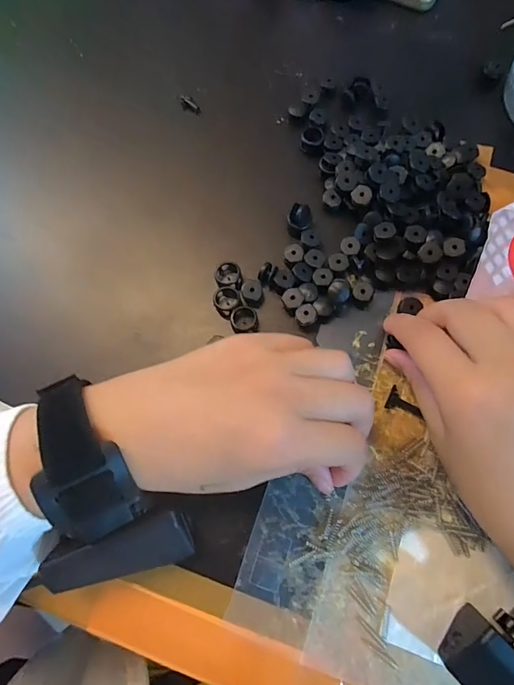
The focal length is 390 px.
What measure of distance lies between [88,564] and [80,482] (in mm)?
60

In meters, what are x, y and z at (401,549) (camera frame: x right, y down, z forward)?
(0.079, 0.113, 0.214)

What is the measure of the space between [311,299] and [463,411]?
111 mm

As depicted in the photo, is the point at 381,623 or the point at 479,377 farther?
the point at 381,623

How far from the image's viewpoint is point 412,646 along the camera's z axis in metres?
0.200

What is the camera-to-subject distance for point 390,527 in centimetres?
21.5

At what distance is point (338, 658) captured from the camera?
0.199 metres

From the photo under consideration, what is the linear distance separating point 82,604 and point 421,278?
270mm

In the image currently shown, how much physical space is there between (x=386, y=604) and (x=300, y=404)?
125mm

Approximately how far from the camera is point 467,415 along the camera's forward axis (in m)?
0.169

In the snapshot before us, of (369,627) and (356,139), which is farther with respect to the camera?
(356,139)

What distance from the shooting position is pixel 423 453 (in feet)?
0.739

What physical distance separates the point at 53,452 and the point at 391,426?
0.587 feet

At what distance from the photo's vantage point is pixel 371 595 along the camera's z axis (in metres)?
0.207

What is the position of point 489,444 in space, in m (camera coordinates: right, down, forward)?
(0.098, 0.043, 0.165)

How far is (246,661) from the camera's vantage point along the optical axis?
7.88 inches

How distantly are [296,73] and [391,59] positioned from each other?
76mm

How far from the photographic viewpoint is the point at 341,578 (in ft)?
0.688

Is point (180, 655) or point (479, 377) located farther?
point (180, 655)

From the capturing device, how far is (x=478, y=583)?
0.682 feet

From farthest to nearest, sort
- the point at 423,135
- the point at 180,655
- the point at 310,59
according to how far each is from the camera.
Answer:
the point at 310,59
the point at 423,135
the point at 180,655

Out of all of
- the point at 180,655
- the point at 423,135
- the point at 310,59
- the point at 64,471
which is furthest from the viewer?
the point at 310,59

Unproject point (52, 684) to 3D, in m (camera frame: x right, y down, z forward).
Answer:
(-0.138, 0.230, 0.263)
